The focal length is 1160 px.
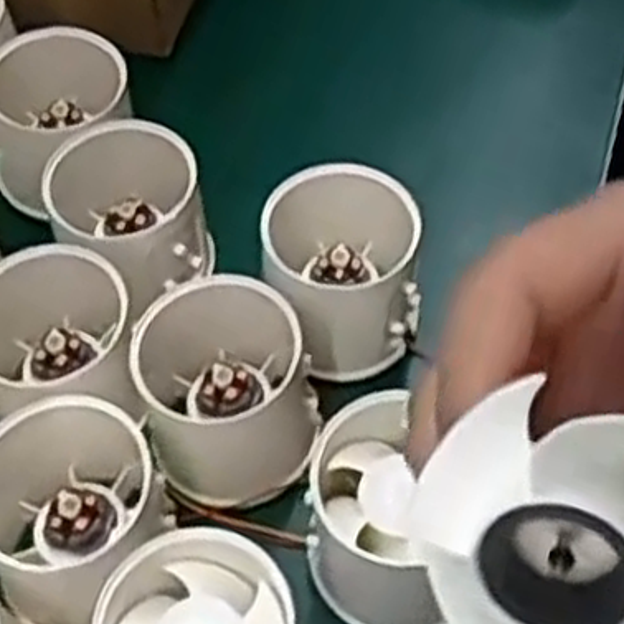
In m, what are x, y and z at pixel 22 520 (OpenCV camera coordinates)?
(-0.088, 0.063, 0.365)

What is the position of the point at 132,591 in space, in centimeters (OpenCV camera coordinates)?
(-5.0, 7.7, 33.7)

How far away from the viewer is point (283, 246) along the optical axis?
40.9 cm

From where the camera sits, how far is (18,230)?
0.442 metres

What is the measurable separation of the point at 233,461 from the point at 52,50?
172 mm

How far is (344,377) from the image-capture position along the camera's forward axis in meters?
0.396

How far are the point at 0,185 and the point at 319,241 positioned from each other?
127 mm

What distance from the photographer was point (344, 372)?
39.5cm

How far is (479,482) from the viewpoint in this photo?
0.173m

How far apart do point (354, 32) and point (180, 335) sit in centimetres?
24.0

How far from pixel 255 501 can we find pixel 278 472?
0.038 feet

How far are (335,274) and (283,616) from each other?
4.58 inches

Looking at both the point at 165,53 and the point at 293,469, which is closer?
the point at 293,469

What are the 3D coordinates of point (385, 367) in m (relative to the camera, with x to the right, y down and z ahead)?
(0.025, 0.018, 0.400)

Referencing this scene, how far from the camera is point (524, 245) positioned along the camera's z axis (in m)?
0.202

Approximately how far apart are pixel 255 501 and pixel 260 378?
0.124 feet

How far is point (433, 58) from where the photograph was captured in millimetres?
567

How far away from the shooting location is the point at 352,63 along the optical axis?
0.586m

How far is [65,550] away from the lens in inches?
13.63
